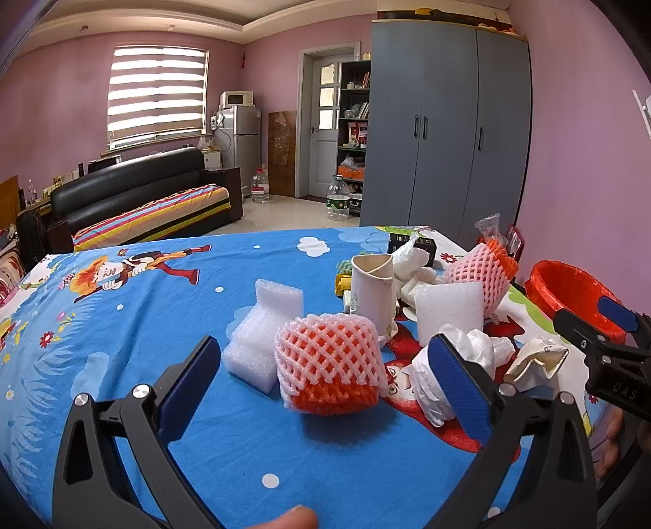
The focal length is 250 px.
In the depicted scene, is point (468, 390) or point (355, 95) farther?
point (355, 95)

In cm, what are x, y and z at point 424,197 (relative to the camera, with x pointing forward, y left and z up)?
(167.1, -72.9, 51.4)

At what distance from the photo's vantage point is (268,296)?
0.243 metres

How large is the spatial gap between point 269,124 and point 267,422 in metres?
3.635

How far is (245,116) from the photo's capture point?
2794 millimetres

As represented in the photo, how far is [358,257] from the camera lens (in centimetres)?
25.5

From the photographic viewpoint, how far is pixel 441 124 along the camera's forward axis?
1376mm

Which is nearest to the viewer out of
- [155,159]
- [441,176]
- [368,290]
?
[368,290]

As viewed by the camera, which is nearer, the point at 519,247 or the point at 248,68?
the point at 519,247

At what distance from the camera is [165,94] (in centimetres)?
210.5

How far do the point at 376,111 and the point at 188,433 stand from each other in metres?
1.966

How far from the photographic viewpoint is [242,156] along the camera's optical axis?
3009 mm

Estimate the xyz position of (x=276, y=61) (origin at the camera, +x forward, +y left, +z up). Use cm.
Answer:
(256.5, 65.6, 287.0)

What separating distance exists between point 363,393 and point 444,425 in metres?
0.087

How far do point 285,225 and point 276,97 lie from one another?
200.3 centimetres

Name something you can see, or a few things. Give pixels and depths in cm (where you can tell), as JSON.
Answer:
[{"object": "table", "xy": [121, 324], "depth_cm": 24.4}, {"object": "white foam block", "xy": [264, 324], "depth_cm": 22.7}, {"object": "crumpled white plastic bag", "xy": [479, 349], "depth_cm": 15.6}, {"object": "foam fruit net", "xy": [330, 363]}, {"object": "dented paper cup", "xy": [372, 297], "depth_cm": 22.9}]

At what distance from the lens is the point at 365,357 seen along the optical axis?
6.76 inches

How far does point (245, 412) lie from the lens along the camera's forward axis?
17.9cm
